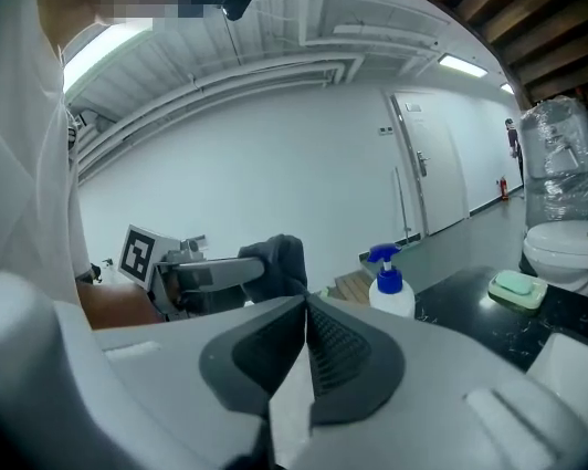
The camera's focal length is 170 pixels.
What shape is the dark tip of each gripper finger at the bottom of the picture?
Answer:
Roughly a pointed teardrop
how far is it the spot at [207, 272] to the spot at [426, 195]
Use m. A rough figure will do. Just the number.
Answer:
2.4
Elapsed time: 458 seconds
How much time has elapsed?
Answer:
The elapsed time is 458 seconds.
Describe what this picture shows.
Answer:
A wide-angle view past a gripper's closed dark fingers shows a pump bottle with a blue top, a dark counter with a green bar in a dish, a toilet, and a white-walled room with a door and pipes overhead.
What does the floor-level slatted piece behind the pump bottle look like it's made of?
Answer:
It looks like it is made of wood.
